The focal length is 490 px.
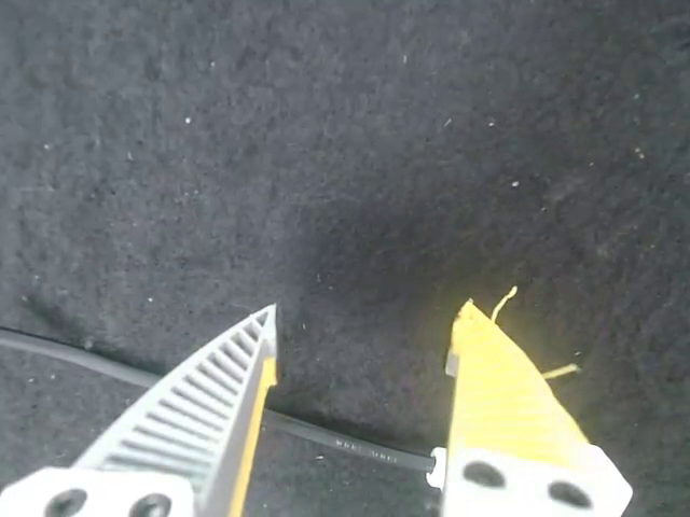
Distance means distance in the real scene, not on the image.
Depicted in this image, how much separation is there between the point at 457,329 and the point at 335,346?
0.138 feet

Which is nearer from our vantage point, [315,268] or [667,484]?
[315,268]

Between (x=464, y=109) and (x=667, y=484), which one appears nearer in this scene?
(x=464, y=109)

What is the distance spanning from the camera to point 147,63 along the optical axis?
0.373 feet

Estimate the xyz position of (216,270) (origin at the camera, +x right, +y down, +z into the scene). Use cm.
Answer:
(-3.1, 0.5, 13.2)

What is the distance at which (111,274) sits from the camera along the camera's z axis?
0.429ft

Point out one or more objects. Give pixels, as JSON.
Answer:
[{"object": "thin black wire", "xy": [325, 434]}]

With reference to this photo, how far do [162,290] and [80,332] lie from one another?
0.087 ft

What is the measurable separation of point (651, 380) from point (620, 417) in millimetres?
15

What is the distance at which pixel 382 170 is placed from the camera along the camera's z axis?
0.125 metres

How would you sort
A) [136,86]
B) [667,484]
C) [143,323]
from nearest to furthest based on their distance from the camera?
[136,86]
[143,323]
[667,484]

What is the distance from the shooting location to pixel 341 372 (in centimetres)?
14.5

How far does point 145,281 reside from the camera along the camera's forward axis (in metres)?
0.132

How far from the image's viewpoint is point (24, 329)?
0.135m

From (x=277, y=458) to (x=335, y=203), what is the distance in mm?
84

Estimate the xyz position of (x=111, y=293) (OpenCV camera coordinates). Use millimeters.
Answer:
(-59, 11, 133)

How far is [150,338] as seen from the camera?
0.451 ft

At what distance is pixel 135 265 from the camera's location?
13.0 centimetres
